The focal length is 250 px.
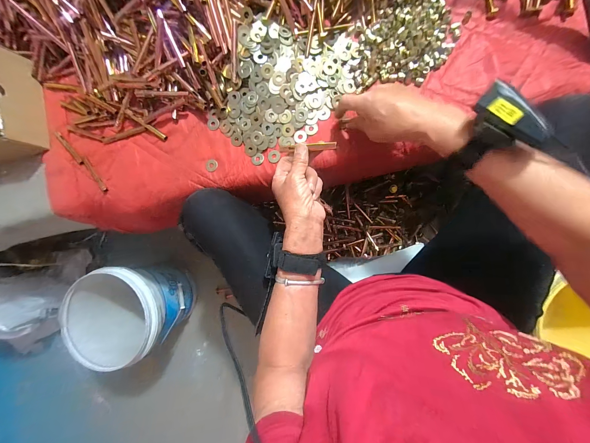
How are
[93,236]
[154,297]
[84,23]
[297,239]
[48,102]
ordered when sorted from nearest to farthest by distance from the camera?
[297,239]
[84,23]
[48,102]
[154,297]
[93,236]

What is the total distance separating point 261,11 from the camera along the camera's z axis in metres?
0.404

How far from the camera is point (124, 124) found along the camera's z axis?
1.528 ft

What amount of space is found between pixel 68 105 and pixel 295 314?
59.4 centimetres

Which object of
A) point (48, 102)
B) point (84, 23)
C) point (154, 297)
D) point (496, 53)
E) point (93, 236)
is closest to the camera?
point (496, 53)

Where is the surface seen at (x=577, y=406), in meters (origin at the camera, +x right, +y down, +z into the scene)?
(0.195, 0.128, 0.173)

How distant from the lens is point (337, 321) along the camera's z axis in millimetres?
365

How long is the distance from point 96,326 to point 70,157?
0.507 metres

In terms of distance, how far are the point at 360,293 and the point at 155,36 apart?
21.20 inches

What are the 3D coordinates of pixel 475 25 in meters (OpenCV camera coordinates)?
(0.277, -0.299, 0.385)

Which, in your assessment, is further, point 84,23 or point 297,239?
point 84,23

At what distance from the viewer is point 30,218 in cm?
56.4

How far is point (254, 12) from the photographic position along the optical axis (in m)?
0.405

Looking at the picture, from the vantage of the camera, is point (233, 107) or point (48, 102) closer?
point (233, 107)

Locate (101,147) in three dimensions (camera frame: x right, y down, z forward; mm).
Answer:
(-371, -140, 478)

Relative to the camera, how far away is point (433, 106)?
294 mm

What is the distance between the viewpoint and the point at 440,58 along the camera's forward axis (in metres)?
0.385

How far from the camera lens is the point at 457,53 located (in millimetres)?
387

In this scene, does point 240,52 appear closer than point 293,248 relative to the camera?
No

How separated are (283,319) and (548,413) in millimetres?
242

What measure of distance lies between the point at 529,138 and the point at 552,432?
0.228 metres

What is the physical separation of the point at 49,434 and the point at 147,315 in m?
1.000

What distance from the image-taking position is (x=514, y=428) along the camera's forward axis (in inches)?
6.69
